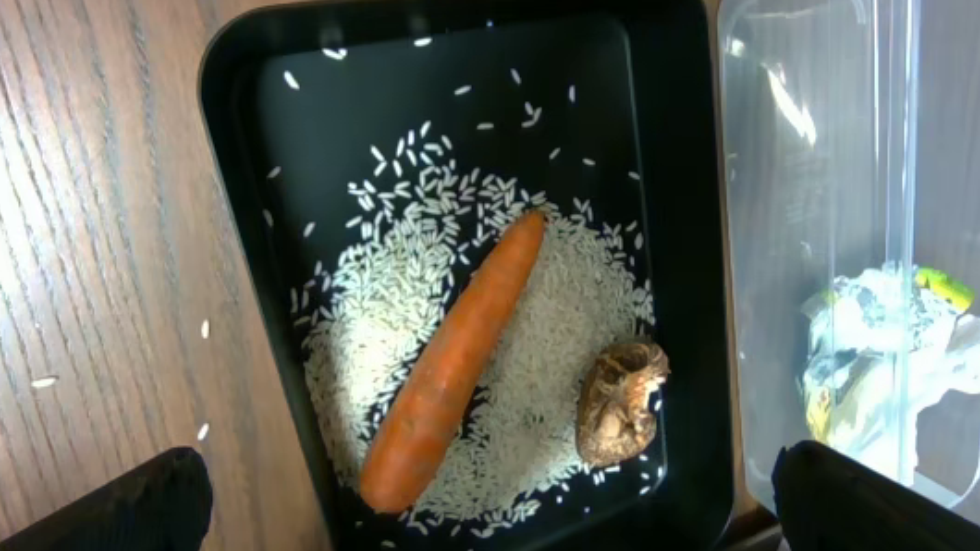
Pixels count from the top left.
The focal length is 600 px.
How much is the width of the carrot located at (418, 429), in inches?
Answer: 0.9 in.
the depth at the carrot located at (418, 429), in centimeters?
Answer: 23.3 cm.
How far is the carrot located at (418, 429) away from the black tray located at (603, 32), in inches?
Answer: 7.2 in.
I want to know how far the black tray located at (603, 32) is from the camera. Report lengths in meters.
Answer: 0.258 m.
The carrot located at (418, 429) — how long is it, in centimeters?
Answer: 13.2 cm.
